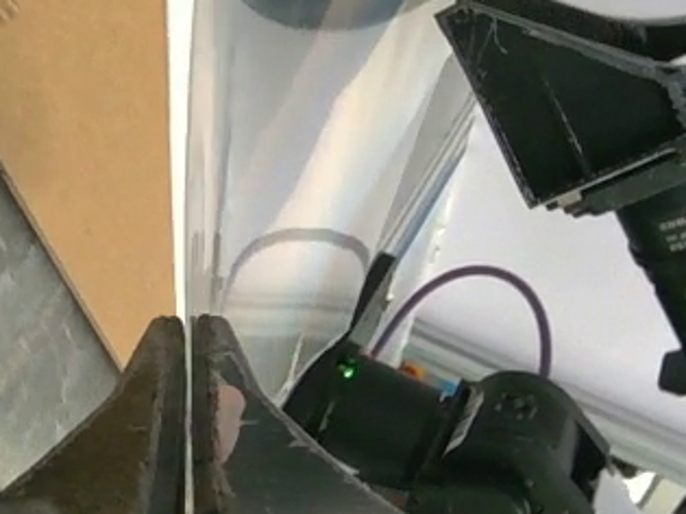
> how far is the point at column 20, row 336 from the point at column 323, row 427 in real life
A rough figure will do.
My estimate is 336 millimetres.
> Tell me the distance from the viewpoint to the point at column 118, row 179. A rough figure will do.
Roughly 193 millimetres.
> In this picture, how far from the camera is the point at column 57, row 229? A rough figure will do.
It's 177 millimetres away.
